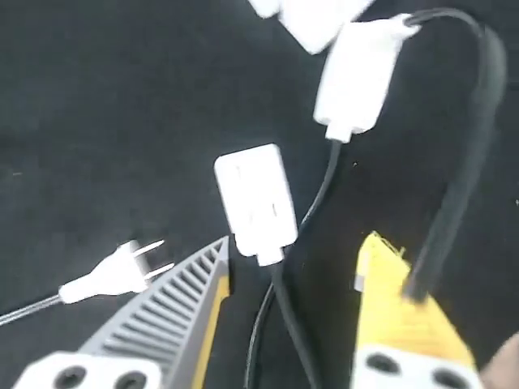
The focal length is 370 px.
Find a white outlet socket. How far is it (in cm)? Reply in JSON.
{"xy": [255, 203], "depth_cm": 18.8}
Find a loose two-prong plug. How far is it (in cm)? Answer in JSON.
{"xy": [122, 268], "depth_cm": 18.9}
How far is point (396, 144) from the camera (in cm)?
20.9
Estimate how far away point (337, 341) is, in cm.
20.0
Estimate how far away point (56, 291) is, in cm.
18.8
